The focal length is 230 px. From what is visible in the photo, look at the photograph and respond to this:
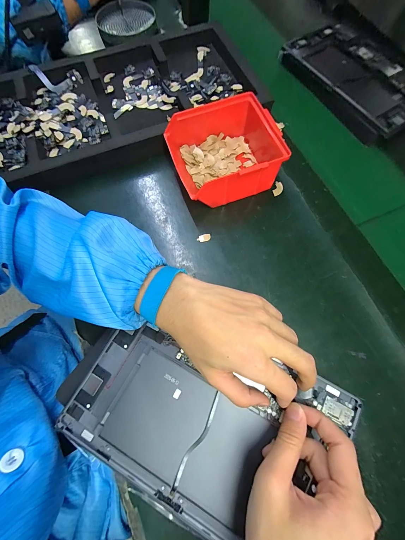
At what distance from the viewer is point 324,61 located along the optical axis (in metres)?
0.405

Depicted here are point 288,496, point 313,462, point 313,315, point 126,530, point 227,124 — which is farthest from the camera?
point 126,530

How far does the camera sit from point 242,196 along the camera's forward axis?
0.320m

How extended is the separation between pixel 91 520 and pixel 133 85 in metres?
0.669

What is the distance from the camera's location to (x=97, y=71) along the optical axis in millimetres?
389

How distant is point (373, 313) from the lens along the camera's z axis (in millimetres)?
276

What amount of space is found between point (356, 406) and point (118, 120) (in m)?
0.490

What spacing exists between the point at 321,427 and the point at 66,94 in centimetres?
55.8

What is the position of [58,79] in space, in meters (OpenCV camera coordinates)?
(-0.240, -0.316, 0.376)

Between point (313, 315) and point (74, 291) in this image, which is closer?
point (74, 291)

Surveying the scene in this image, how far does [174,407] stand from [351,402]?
17.8 centimetres

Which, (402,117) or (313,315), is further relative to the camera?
(402,117)

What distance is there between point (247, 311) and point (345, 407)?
0.147m

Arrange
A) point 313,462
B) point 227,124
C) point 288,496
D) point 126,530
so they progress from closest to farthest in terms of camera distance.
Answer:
point 288,496, point 313,462, point 227,124, point 126,530

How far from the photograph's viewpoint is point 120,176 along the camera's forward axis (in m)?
0.346

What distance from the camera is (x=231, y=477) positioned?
0.700ft

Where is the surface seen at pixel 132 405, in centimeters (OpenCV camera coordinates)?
(-7.2, 13.8, 23.1)

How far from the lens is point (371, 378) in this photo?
258mm

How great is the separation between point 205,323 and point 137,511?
0.202 metres

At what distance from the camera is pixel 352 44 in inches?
16.11

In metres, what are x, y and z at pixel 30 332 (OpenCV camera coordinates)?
(-0.312, 0.113, 0.411)

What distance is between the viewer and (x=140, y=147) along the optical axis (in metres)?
0.327
